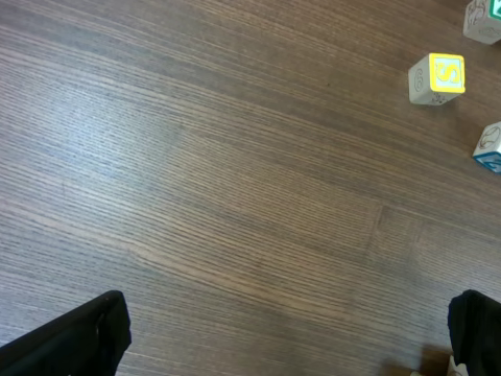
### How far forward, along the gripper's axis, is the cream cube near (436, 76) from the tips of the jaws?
around 192 mm

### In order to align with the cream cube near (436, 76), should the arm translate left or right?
right

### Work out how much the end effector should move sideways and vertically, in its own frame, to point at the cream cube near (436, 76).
105 mm to the right, then 37 mm up

